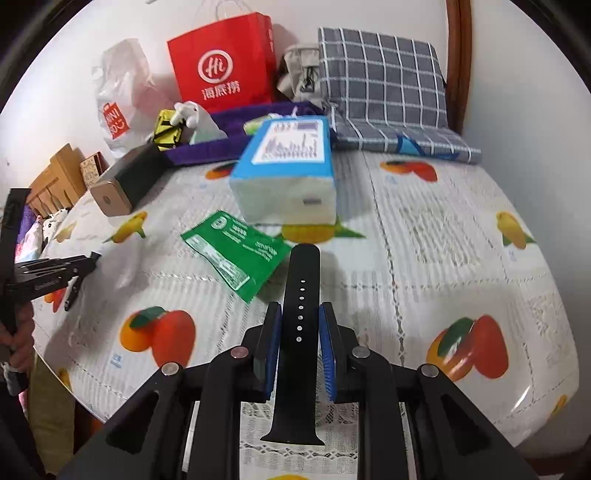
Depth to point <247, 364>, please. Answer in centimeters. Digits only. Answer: 7.5
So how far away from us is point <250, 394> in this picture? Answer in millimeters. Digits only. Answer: 65
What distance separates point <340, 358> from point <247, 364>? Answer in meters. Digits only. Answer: 0.034
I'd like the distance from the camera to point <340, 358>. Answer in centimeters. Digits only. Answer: 7.7
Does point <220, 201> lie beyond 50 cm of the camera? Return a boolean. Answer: false
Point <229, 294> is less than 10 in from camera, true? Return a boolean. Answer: true
